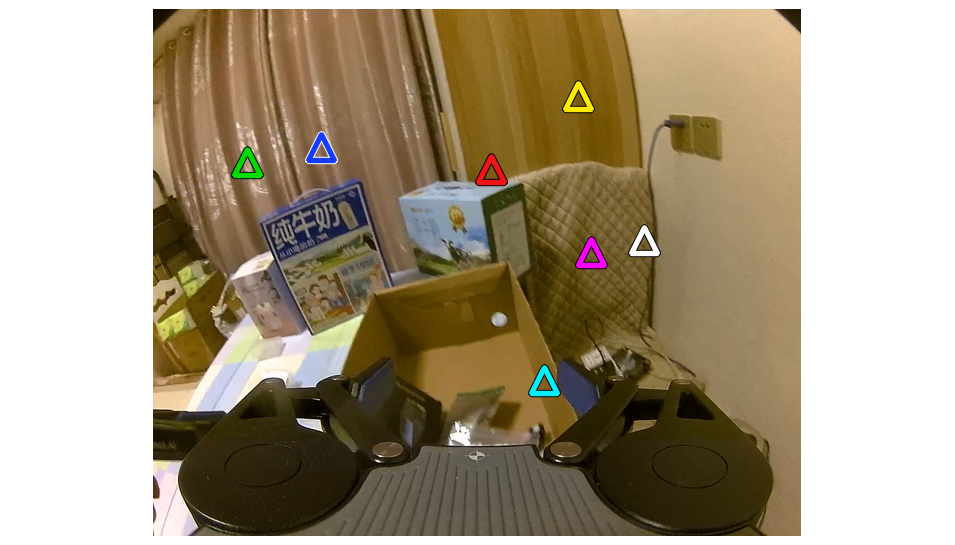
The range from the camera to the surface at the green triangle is 1.23 m.
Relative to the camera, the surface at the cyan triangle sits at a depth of 0.32 m.
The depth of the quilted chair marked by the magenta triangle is 0.75 m.
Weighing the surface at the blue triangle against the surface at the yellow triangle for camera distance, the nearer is the surface at the yellow triangle.
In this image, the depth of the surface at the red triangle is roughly 0.69 m.
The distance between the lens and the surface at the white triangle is 0.74 m.
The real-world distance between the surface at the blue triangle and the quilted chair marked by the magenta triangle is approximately 1.39 m.
